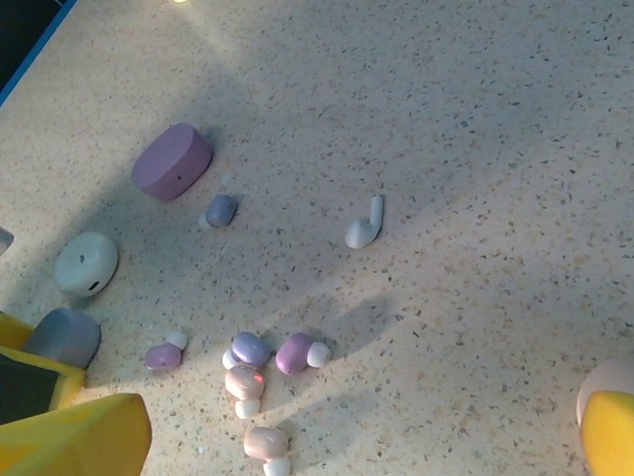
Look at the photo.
Suppose I mirror this picture across its vertical axis. Would the purple pebble-shaped case located at column 171, row 161 then appear on the left or right?
A. left B. right
B
Suppose the blue-grey earbud located at column 220, row 211 stays put and the gripper edges left from the camera's view. Does the gap between them shrink?
A. no B. yes
B
In image pixels, stepping by dx = x of the blue-grey earbud located at column 220, row 211 minus x of the white stemmed earbud located at column 364, row 224 moves you which way, left or right?
A. right B. left
B
